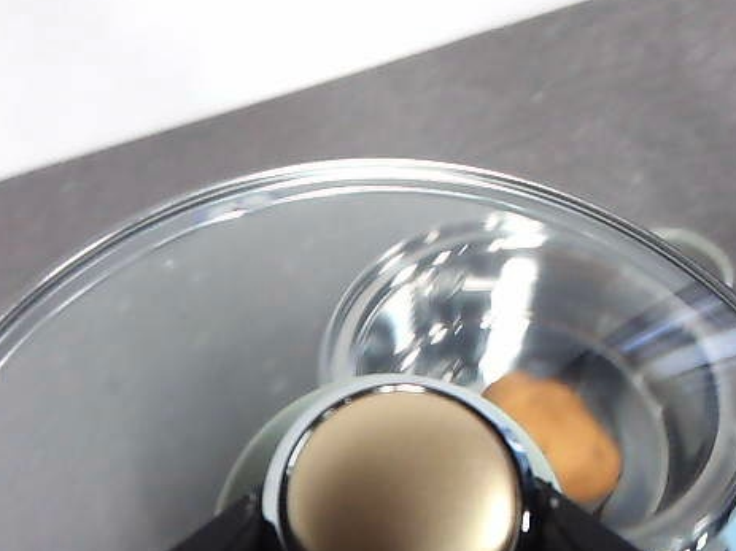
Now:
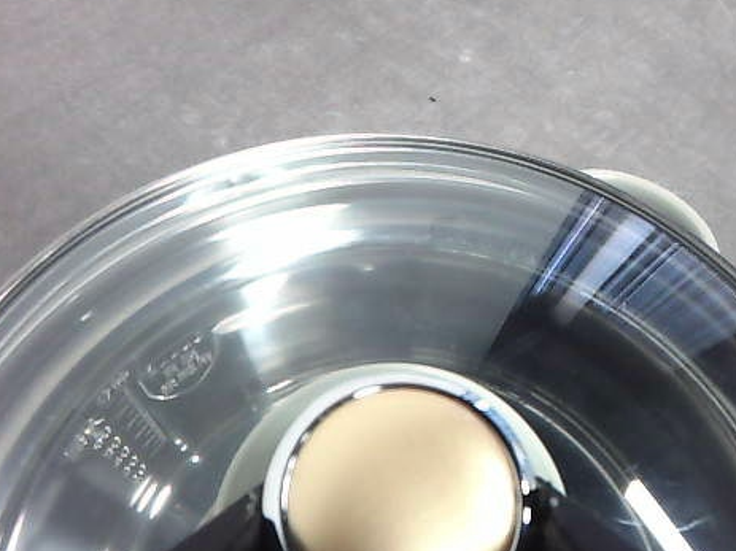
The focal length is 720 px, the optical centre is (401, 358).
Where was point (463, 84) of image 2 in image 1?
[634, 196]
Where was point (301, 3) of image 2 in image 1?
[541, 132]
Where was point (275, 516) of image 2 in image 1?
moved
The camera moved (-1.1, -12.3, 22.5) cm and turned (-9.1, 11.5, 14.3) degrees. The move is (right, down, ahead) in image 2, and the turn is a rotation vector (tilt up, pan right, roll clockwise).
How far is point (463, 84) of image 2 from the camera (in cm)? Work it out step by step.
Match in image 1: (634, 196)
Lens distortion: small
Corrected for the turn = (634, 196) rotated by (9.1, -11.5, -14.3) degrees = (430, 43)
Disparity in y = 43 - 84 = -41 px
Pixels from centre = 43 - 358 = -315 px
Depth = (focal length · move down - pixels from centre · move ahead) / disparity = (720 · (-12.3) - (-315) · 22.5) / (-41) = (-8856 - (-7087.5)) / (-41) = -1768.5 / (-41) = 43.1 cm
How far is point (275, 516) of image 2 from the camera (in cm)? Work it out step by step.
Match in image 1: it moved, so can't triangulate
Estimated depth ≈ 11.2 cm
